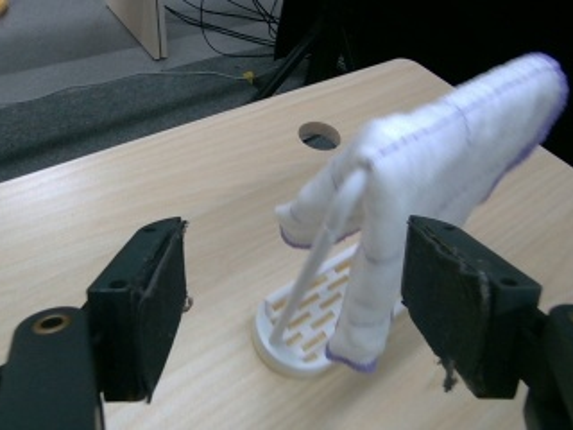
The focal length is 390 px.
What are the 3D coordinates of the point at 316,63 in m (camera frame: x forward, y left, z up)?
(1.469, -0.109, 0.570)

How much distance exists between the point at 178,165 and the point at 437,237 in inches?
13.04

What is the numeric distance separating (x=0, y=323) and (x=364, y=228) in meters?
0.267

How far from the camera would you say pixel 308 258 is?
0.173 metres

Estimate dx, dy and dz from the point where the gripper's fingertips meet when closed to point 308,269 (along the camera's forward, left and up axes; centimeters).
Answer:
(6.5, -0.7, -1.7)

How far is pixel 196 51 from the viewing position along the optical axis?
5.563ft

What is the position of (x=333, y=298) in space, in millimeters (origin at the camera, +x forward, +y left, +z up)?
(308, -37, -65)

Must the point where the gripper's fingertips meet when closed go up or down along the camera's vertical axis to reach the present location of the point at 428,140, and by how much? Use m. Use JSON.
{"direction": "up", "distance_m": 0.035}

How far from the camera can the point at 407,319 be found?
1.055ft

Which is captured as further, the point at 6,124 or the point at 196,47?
the point at 196,47

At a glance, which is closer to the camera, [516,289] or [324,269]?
[516,289]

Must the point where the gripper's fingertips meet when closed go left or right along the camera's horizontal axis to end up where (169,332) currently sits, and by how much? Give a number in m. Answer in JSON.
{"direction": "left", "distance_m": 0.029}

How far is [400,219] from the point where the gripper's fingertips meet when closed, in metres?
0.049

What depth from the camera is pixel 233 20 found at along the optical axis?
1921mm

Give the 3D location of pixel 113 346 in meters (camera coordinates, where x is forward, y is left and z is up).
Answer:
(0.066, 0.030, -0.023)

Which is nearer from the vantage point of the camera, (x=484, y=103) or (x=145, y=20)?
(x=484, y=103)

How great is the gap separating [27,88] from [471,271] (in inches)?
66.07

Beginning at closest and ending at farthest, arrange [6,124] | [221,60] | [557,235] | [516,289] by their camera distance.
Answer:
[516,289], [557,235], [6,124], [221,60]

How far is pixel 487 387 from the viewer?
75 millimetres

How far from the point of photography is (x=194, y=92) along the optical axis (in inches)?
59.34

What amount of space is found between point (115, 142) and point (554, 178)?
1.208 meters

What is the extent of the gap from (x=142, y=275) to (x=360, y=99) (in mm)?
486

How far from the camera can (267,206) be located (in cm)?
37.1

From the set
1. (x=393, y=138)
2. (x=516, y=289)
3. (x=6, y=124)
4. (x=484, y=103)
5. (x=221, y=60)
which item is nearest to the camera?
(x=516, y=289)

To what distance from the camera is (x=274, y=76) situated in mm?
1417

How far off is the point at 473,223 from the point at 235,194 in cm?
24.2

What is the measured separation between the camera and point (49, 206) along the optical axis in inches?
12.92
